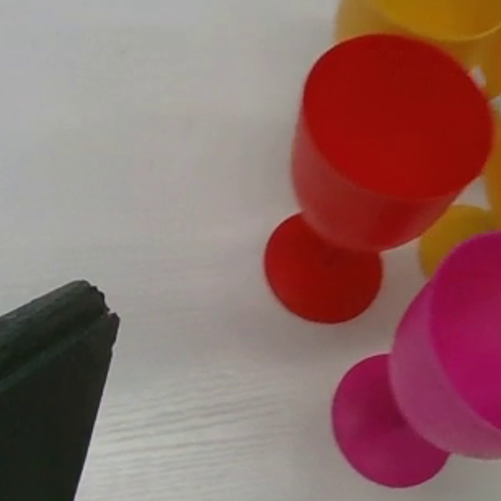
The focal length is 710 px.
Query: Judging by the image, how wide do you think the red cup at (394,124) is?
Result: Close to 6.7 centimetres.
